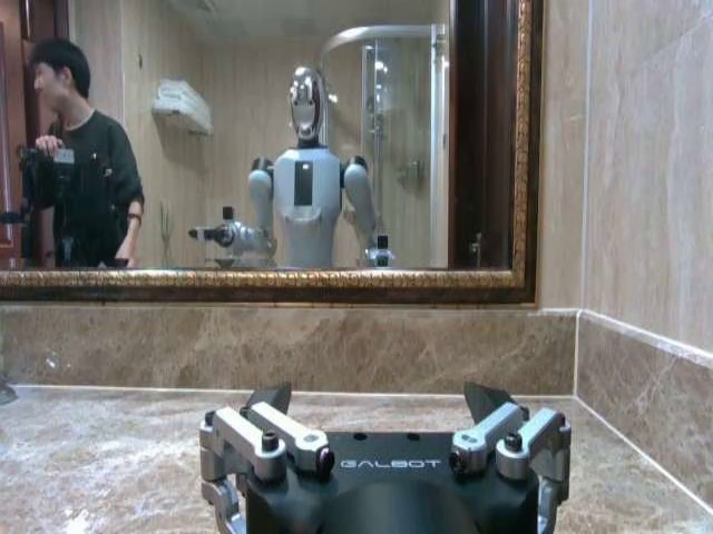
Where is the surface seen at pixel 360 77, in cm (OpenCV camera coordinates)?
(0.6, -103.3, 252.8)

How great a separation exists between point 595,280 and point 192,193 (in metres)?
2.93

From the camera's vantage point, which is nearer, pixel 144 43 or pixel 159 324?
pixel 159 324

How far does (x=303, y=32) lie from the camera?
2.93 meters

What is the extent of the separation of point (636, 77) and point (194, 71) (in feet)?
9.97

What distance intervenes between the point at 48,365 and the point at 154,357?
0.732ft

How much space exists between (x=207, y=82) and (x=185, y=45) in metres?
0.28

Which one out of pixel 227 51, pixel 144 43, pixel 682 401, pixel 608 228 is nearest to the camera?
pixel 682 401

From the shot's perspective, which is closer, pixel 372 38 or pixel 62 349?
pixel 62 349

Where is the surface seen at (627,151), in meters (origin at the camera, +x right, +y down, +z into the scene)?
(0.417, -0.143, 0.560)

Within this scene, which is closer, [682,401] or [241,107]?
[682,401]

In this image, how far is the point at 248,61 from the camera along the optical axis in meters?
3.00

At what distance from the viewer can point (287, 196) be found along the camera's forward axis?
1.49m

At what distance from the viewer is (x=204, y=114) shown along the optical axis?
103.80 inches

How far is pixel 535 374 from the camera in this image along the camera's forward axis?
69.4 centimetres

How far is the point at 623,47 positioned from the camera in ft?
1.86

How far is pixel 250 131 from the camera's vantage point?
299.8cm

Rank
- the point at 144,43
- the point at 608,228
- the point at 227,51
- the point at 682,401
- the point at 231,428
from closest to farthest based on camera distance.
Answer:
1. the point at 231,428
2. the point at 682,401
3. the point at 608,228
4. the point at 144,43
5. the point at 227,51

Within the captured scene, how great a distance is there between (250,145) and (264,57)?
0.56 meters

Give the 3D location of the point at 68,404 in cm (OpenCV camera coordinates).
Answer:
(-53.6, 17.9, 66.5)

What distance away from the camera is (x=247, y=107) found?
299.9 cm

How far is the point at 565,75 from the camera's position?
689 mm

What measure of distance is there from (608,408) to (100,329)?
3.080 ft
